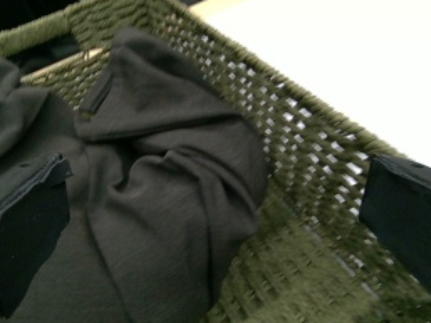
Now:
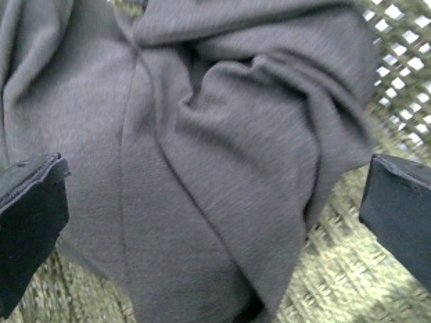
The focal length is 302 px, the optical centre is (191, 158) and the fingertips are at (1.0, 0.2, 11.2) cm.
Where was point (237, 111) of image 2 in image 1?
[147, 191]
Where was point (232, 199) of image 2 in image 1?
[133, 260]
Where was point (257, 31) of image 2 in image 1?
[173, 133]
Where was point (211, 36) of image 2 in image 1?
[140, 136]
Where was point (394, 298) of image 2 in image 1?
out of view
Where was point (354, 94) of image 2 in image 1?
[243, 181]
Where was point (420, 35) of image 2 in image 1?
[288, 138]
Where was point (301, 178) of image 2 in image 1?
[192, 244]
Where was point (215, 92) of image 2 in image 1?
[137, 177]
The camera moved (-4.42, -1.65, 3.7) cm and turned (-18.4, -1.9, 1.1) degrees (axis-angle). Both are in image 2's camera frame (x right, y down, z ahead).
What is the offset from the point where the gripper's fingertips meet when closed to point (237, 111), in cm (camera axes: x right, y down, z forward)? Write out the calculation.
Match in image 1: (147, 191)
Lens distortion: small
Without the rotation = (147, 191) rotated by (18.4, 1.9, -1.1) degrees = (156, 94)
Parallax in x = 156 - 237 = -81 px
Pixels from centre = 156 - 191 = -35 px
Depth = (focal length * move right - pixels from centre * move ahead) / parallax = (302 * (-4.42) - (-35) * 3.7) / (-81) = (-1334.84 - (-129.5)) / (-81) = -1205.34 / (-81) = 14.9 cm
Right of the camera = (x - centre x) * depth / focal length = (237 - 191) * 14.9 / 302 = 2.3 cm
Down from the camera = (y - centre y) * depth / focal length = (111 - 158) * 14.9 / 302 = -2.3 cm
Offset = (right, down, depth) - fingertips = (2.3, -2.3, 14.9) - (1.0, 0.2, 11.2) = (1.3, -2.5, 3.7) cm
Between the fingers? no
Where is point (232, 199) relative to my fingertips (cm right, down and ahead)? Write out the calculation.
Match in image 1: (133, 260)
Lens distortion: small
Without the rotation = (133, 260) rotated by (18.4, 1.9, -1.1) degrees = (147, 160)
Parallax in x = 147 - 232 = -85 px
Pixels from centre = 147 - 191 = -44 px
Depth = (focal length * move right - pixels from centre * move ahead) / parallax = (302 * (-4.42) - (-44) * 3.7) / (-85) = (-1334.84 - (-162.8)) / (-85) = -1172.04 / (-85) = 13.8 cm
Right of the camera = (x - centre x) * depth / focal length = (232 - 191) * 13.8 / 302 = 1.9 cm
Down from the camera = (y - centre y) * depth / focal length = (199 - 158) * 13.8 / 302 = 1.9 cm
Offset = (right, down, depth) - fingertips = (1.9, 1.9, 13.8) - (1.0, 0.2, 11.2) = (0.9, 1.7, 2.6) cm
Between the fingers? no
